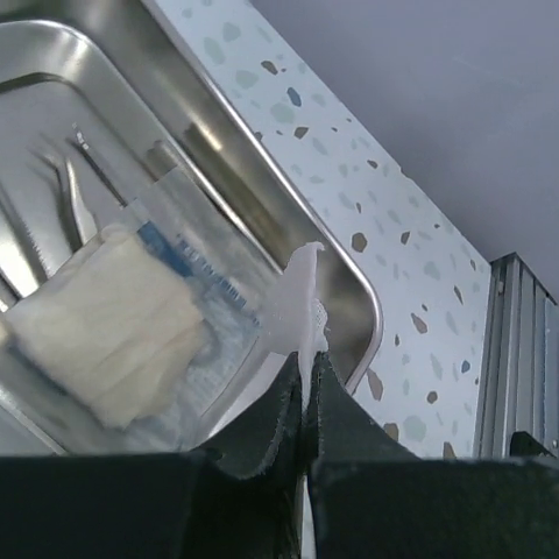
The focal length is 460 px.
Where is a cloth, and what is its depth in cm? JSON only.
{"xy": [112, 326], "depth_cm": 17.6}
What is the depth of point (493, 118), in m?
0.391
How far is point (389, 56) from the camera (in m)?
0.372
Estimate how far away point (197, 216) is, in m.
0.233
